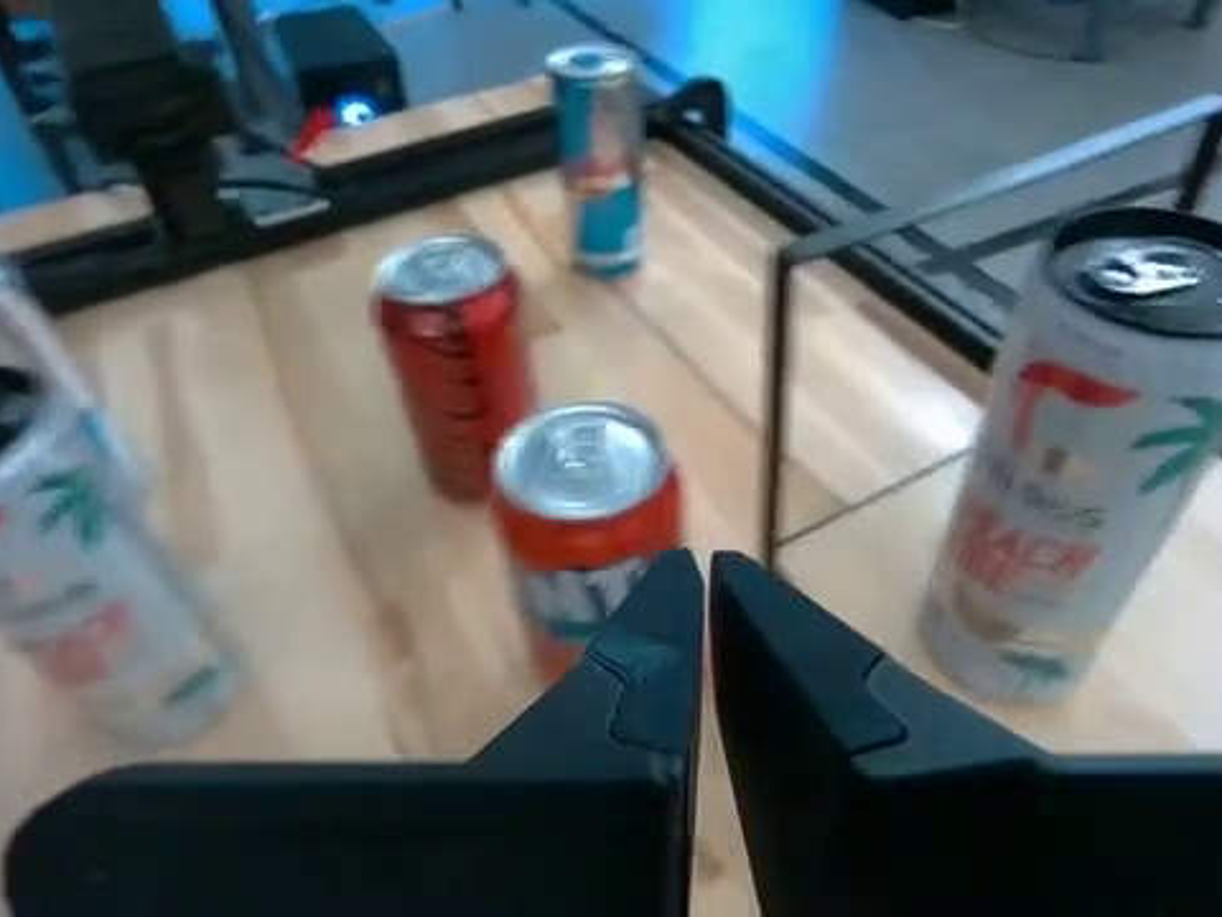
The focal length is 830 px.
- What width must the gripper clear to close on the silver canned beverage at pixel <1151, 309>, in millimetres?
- 54 millimetres
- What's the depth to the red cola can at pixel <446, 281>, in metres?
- 0.35 metres
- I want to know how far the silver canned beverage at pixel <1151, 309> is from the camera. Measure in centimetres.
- 18 centimetres
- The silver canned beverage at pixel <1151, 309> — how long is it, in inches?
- 6 inches
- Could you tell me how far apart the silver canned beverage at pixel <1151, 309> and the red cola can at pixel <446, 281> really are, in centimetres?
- 26 centimetres
